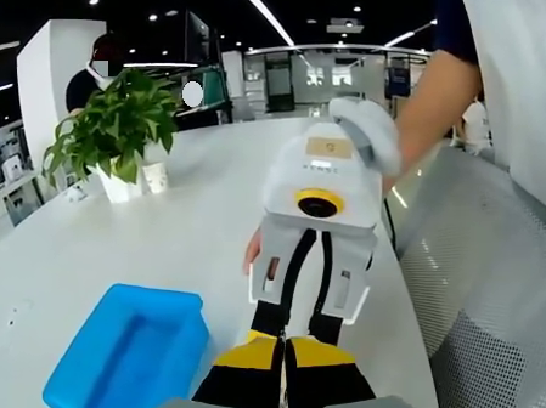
Question: closer to camera: pixel (354, 148) or pixel (304, 71)?
Answer: Pixel (354, 148)

Question: Identify the one closer to the camera: pixel (280, 49) or pixel (162, 57).
Answer: Pixel (162, 57)

Question: Using depth, how far is pixel (274, 16) from pixel (354, 148)? Roughly is fine. Write numbers in words.
Answer: Five hundred twenty-three centimetres

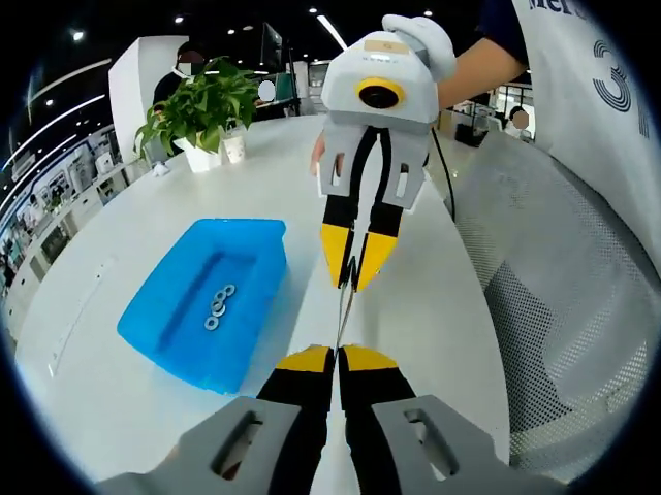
Question: closer to camera: pixel (146, 267) or pixel (503, 283)?
Answer: Pixel (503, 283)

Question: Identify the one closer to the camera: pixel (390, 83) or pixel (473, 142).
Answer: Pixel (390, 83)

Question: Using depth, how far is pixel (323, 182) from pixel (146, 267)? Roughly is fine. Write numbers in words.
Answer: Thirty centimetres

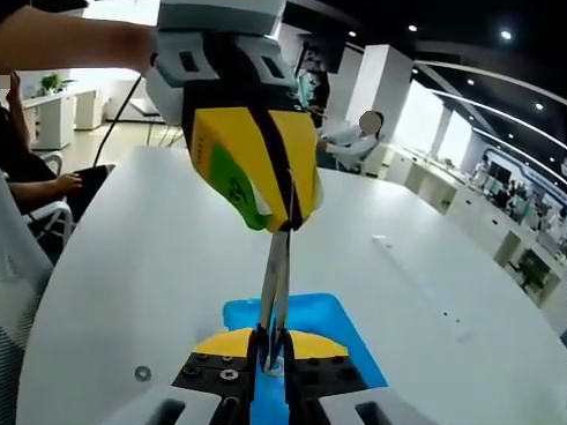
Question: closer to camera: pixel (426, 332) or pixel (66, 161)?
Answer: Pixel (426, 332)

Question: Identify the one closer to the camera: pixel (192, 38) or pixel (469, 166).
Answer: Pixel (192, 38)

Question: Using depth, how far is pixel (469, 166) from pixel (364, 154)? Roughly is fine. Write numbers in words.
Answer: Four hundred sixty centimetres

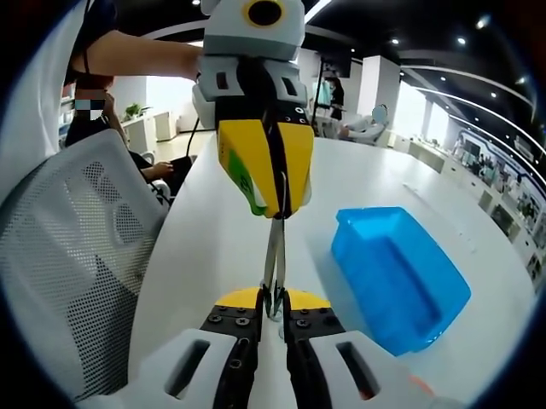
Question: closer to camera: pixel (309, 280) or pixel (173, 106)?
Answer: Pixel (309, 280)

Question: Identify the one closer to the camera: pixel (153, 175) or pixel (152, 296).
Answer: Pixel (152, 296)

Question: Using depth, how far is pixel (152, 296) from pixel (290, 205)? Roughly is fine. Write numbers in words.
Answer: Seventeen centimetres

